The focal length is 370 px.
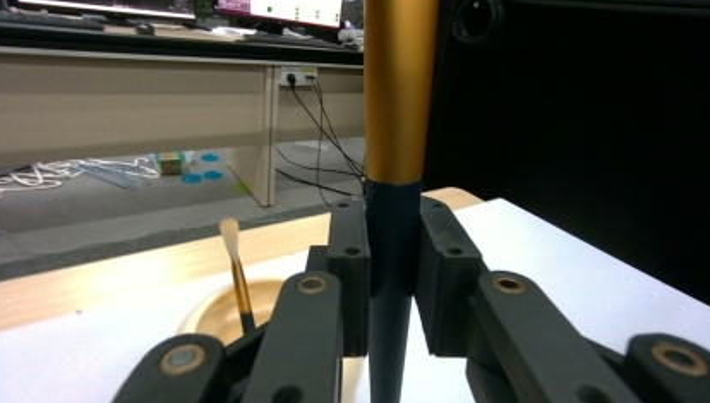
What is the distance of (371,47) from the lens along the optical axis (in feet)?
0.246

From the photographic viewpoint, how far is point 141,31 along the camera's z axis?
45.02 inches

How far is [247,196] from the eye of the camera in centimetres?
193.5

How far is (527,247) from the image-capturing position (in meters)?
0.507

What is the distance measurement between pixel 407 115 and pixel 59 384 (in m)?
0.315

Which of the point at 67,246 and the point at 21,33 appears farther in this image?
the point at 67,246

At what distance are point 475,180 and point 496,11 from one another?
555mm

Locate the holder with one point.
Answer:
(215, 314)

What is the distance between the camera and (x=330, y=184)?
213.1 cm

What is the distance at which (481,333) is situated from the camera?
0.072 meters

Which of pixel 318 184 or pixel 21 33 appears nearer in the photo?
pixel 21 33

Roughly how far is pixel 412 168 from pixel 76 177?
2.268 m

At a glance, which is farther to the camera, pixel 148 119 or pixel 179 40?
pixel 148 119

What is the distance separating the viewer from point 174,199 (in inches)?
70.79

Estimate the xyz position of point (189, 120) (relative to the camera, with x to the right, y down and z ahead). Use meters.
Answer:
(-0.657, -0.320, 1.475)

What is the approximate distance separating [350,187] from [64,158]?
51.10 inches

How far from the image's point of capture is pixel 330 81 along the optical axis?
1.705m

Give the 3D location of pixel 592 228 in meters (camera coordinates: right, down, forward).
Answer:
(0.654, 0.076, 1.016)
